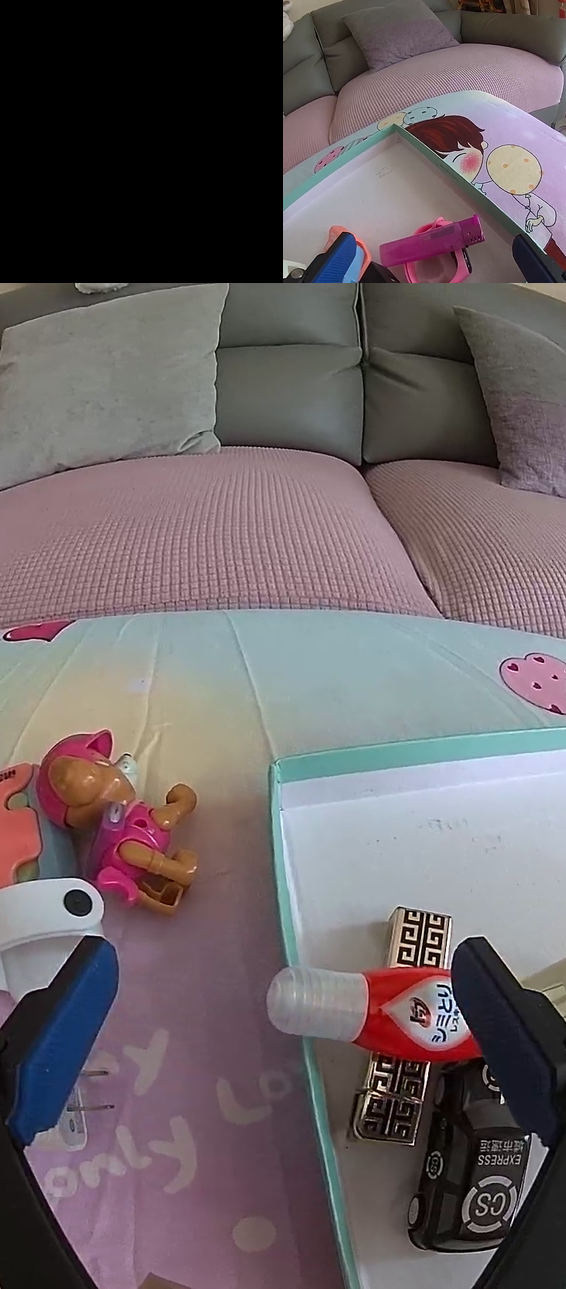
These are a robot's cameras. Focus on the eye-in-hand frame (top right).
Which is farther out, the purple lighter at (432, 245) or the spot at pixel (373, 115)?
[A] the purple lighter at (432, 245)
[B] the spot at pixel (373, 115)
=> [B] the spot at pixel (373, 115)
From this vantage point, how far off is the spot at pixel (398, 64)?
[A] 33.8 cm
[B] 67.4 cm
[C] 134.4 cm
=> [B] 67.4 cm
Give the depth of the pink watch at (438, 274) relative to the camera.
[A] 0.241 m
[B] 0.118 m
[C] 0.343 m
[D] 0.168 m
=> [B] 0.118 m
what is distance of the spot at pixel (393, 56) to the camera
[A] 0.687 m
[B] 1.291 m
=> [A] 0.687 m
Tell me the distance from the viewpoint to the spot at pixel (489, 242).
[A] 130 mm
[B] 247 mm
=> [A] 130 mm
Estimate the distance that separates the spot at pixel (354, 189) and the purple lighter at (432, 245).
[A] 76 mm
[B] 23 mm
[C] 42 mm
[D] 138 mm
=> [D] 138 mm
